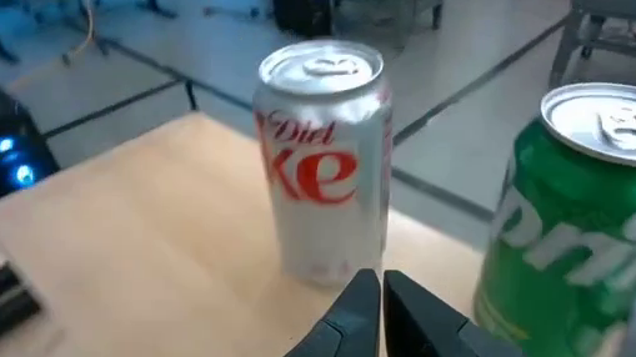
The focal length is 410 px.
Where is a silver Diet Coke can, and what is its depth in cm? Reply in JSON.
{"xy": [324, 164], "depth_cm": 17.7}
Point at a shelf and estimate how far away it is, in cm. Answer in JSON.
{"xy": [141, 237], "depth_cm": 27.9}
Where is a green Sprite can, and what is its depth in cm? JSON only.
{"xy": [596, 231], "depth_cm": 13.2}
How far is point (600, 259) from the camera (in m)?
0.138
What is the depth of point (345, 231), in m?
0.209
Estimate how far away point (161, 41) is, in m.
3.382
